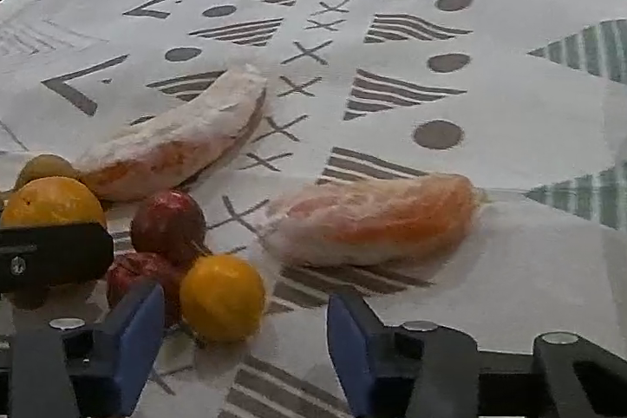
the small orange at <222, 290> width across: 1.0 inches.
estimated depth of the small orange at <222, 290>: 7.0 inches.
